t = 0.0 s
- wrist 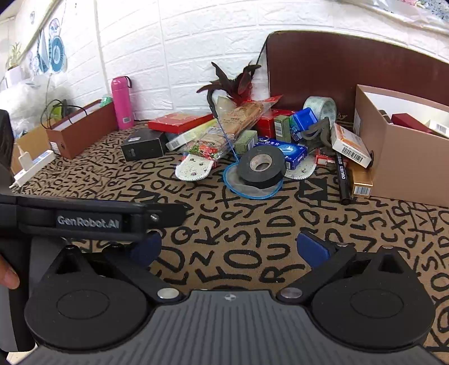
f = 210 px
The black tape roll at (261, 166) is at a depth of 340 millimeters.
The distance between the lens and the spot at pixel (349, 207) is 250 millimeters.
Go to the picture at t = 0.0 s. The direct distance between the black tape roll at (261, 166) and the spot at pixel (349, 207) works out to 154 millimeters.
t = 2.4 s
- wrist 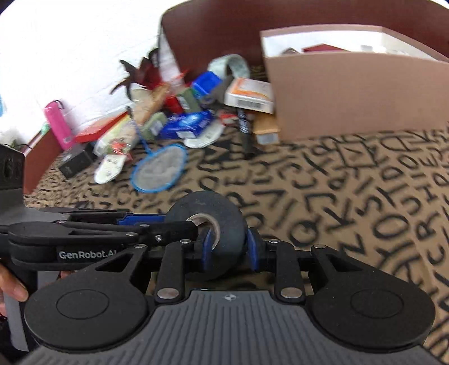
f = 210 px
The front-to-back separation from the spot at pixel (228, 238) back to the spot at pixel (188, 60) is 303 millimeters.
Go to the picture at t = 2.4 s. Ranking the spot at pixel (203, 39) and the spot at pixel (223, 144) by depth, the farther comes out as the spot at pixel (203, 39).
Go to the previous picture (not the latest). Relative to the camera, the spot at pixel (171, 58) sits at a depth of 536 millimeters.
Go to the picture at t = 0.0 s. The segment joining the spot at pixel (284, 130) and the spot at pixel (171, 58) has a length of 423 millimeters.
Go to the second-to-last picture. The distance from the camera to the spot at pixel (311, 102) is 404 millimeters.
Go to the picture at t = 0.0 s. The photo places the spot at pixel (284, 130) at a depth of 384 millimeters.
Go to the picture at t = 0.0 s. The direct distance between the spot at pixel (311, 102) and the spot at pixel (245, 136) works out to 174 millimeters.
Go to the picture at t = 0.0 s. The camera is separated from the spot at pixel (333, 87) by 415 millimeters.
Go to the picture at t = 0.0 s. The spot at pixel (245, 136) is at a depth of 375 millimeters.
